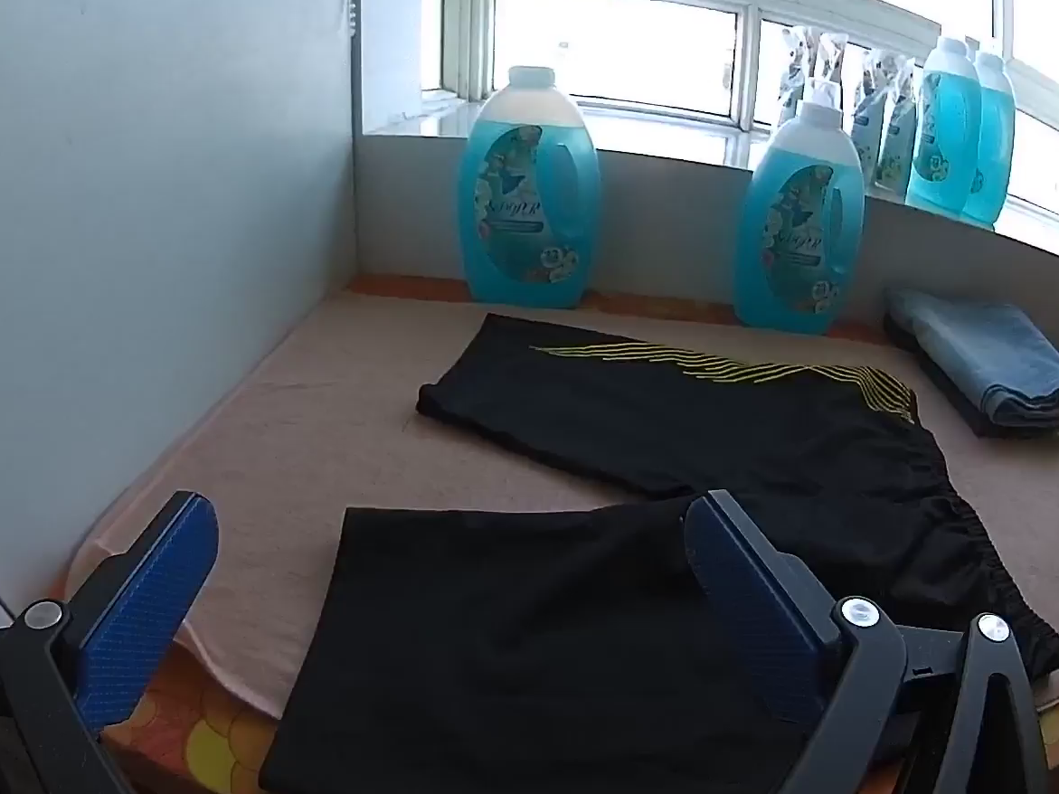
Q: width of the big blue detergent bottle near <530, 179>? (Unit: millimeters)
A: 164 mm
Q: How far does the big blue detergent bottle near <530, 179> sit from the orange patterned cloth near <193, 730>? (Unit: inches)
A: 22.7 in
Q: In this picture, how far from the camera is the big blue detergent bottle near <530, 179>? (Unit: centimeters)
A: 59.3 cm
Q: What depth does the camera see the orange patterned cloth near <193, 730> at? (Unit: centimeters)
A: 19.5 cm
